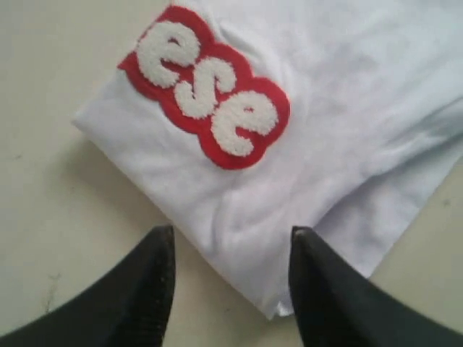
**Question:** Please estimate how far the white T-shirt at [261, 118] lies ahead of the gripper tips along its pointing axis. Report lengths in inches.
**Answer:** 6.3 inches

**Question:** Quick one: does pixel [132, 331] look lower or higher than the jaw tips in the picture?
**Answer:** Lower

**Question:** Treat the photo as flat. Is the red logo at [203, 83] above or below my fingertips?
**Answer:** Above

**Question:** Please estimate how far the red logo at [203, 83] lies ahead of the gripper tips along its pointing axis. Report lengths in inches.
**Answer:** 6.9 inches

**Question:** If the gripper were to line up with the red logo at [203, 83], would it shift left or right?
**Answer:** Left

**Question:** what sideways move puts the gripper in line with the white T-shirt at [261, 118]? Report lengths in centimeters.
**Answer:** 2.2 centimeters to the right

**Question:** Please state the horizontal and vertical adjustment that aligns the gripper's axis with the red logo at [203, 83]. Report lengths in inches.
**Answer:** 0.9 inches to the left and 1.1 inches up

